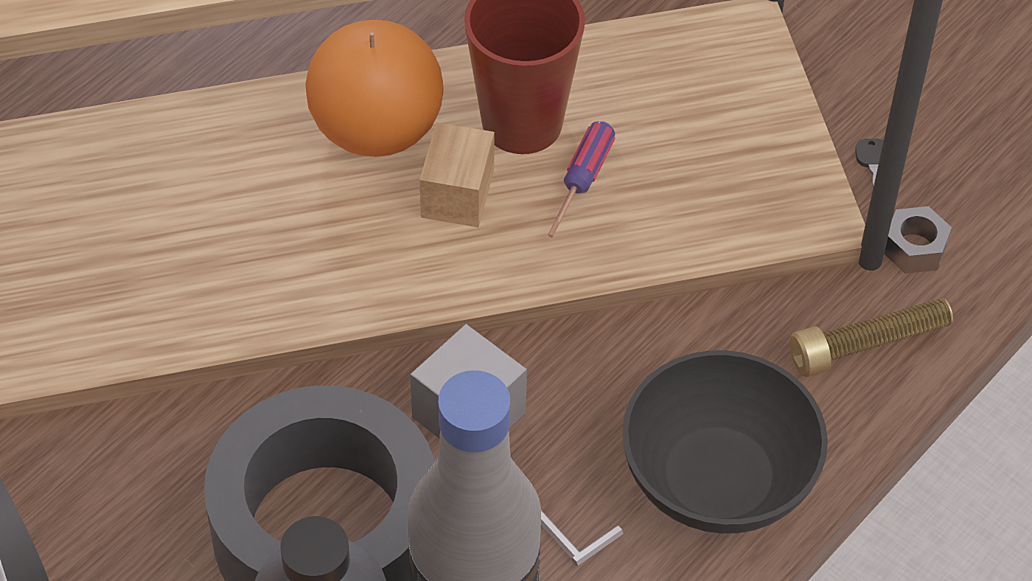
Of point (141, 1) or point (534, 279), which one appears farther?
point (534, 279)

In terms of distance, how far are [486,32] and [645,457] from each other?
0.260 m

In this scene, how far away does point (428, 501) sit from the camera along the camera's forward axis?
105.4 cm

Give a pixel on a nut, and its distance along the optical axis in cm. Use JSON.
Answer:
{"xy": [924, 228], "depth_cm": 133.8}

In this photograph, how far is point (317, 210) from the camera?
4.368 ft

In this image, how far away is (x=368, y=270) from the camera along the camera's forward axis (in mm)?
1308

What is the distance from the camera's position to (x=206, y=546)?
1.223 m

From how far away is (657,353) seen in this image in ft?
4.252

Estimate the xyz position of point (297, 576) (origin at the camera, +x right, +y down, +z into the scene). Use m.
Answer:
(-0.096, 0.125, 1.053)

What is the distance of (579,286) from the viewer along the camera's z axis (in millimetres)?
1304

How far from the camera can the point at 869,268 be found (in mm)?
1329

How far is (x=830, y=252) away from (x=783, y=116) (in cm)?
9.9

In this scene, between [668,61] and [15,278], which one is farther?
[668,61]

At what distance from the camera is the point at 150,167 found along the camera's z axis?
1347 millimetres

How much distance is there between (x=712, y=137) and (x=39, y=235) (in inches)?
14.96

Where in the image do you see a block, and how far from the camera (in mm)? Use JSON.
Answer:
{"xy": [457, 175], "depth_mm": 1304}

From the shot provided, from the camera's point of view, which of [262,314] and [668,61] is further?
[668,61]

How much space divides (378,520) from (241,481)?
82 mm

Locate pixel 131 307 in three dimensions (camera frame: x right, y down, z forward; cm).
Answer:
(-20.6, 0.9, 129.1)
